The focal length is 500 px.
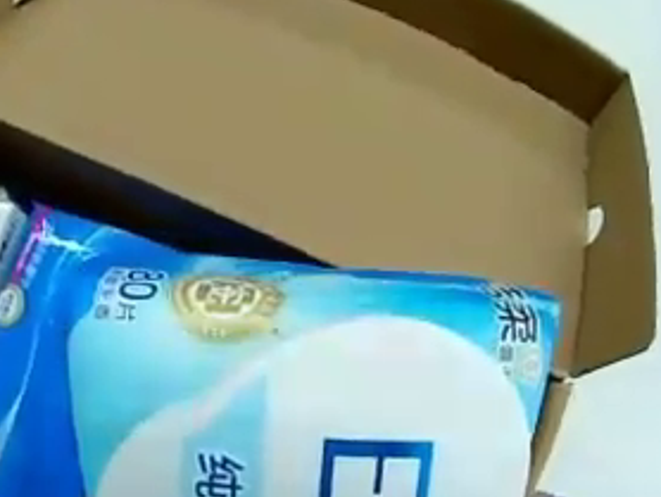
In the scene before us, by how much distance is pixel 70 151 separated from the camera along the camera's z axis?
0.542 feet

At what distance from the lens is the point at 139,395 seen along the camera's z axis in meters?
0.075

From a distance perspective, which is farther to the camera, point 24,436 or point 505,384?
point 24,436

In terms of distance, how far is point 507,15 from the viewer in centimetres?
21.3

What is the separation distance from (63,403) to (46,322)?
3.3 centimetres

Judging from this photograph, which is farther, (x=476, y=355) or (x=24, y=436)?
(x=24, y=436)

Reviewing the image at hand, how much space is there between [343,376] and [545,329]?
0.129 ft

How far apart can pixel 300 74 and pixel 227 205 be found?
0.237 feet

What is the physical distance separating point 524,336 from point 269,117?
137 millimetres

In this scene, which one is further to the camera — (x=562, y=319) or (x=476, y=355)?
(x=562, y=319)

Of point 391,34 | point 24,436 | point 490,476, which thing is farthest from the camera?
point 391,34

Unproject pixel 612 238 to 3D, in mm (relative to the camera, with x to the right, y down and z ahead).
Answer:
(117, -6, 183)

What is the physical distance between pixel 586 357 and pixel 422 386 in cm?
12.1

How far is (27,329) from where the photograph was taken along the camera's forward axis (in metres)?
0.170

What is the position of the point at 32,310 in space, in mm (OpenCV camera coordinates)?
(-118, 23, 172)

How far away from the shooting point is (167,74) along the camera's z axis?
18.9 cm

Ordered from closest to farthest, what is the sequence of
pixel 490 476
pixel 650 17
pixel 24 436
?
pixel 490 476 → pixel 24 436 → pixel 650 17

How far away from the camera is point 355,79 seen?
0.682ft

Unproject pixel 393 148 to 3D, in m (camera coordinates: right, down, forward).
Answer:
(0.025, -0.040, 0.196)

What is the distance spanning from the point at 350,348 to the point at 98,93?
15.9 cm

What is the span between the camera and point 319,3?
226mm

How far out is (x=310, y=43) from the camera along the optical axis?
21.2cm

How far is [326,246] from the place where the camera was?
0.555ft
